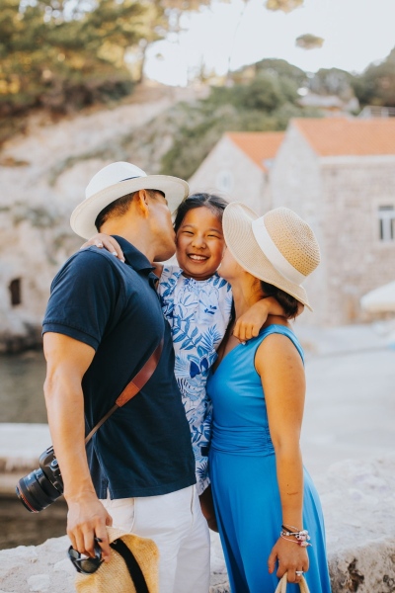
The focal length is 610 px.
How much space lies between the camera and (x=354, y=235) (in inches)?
759

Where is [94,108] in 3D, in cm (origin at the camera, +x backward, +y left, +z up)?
(-3266, 555, 1012)

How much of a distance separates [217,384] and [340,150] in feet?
59.3

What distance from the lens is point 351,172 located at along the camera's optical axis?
1883cm

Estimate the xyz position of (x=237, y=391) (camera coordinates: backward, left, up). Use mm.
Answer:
(-1859, -122, -292)

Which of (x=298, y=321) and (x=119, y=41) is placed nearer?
(x=298, y=321)

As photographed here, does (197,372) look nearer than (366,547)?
Yes

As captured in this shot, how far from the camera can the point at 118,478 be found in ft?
5.41

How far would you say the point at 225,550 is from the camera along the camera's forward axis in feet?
6.56

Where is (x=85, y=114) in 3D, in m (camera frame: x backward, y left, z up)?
(-32.56, 6.01, 9.77)

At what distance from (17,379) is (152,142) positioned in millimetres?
16658

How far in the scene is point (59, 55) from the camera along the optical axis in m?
32.2

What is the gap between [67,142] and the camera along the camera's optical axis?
31531 millimetres

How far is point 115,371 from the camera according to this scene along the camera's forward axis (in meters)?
1.63

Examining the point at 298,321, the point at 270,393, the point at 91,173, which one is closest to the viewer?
the point at 270,393

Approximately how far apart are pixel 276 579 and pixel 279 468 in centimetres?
36

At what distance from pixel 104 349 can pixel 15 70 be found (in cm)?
3283

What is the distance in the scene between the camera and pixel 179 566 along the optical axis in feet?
6.01

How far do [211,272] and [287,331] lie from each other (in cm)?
45

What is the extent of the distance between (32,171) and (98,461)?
2998 centimetres

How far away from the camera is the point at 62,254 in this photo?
2164 cm

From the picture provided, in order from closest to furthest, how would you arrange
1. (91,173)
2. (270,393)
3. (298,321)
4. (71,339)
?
(71,339), (270,393), (298,321), (91,173)

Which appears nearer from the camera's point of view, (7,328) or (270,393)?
(270,393)
